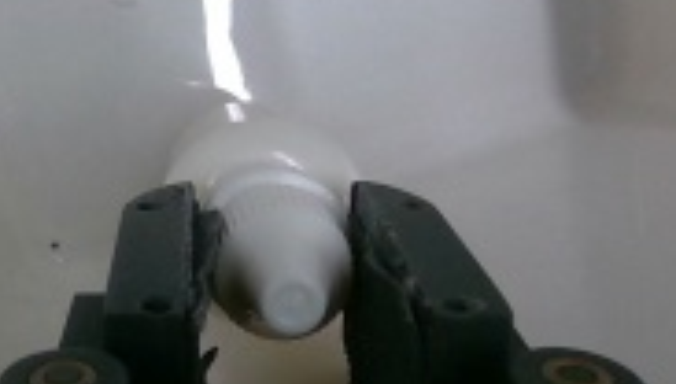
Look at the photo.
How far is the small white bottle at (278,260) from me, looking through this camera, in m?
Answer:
0.094 metres.
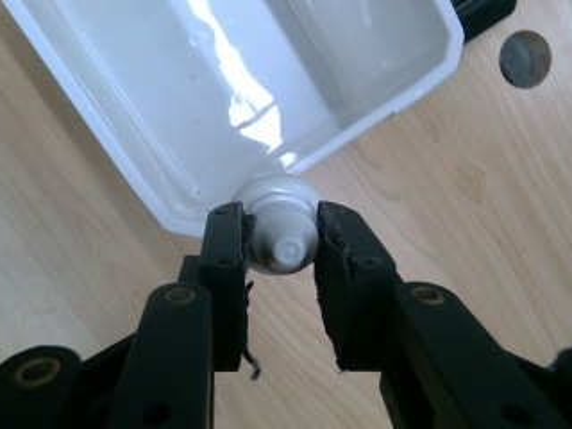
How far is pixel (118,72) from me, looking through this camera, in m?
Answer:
0.282 metres.
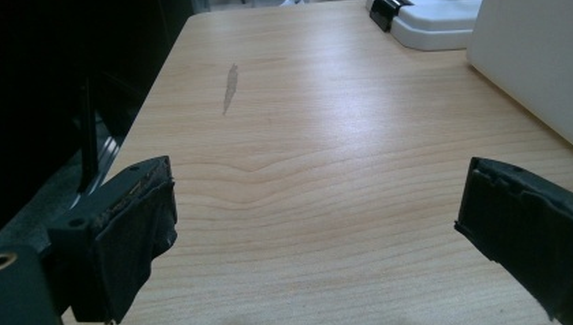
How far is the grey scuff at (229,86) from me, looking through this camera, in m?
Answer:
0.251 metres.
